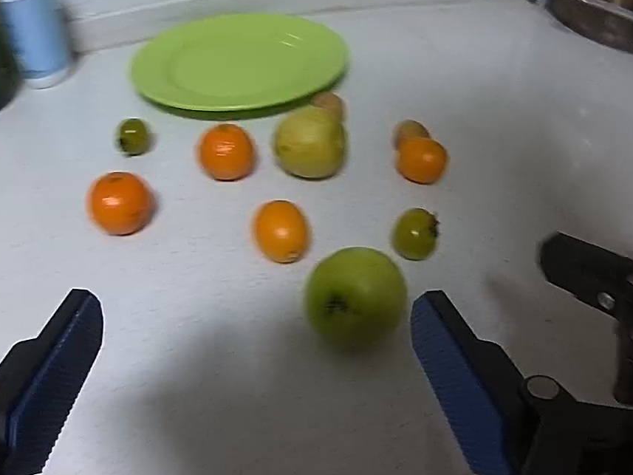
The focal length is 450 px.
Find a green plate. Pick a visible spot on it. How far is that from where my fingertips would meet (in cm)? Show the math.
Where the fingertips would meet: at (254, 292), depth ≈ 13.1 cm
Green plate: at (240, 63), depth ≈ 46.5 cm
Forward = object depth - fingertip depth = 46.5 - 13.1 = 33.4 cm
Right of the fingertips ≈ -1.6 cm
Down from the fingertips ≈ -14.9 cm
Total distance = √(forward² + right² + down²) = √(33.4² + (-1.6)² + (-14.9)²) = 36.6 cm
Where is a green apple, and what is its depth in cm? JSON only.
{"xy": [356, 298], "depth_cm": 19.6}
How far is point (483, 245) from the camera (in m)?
0.263
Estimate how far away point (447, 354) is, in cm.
8.8
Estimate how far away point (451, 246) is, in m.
0.266
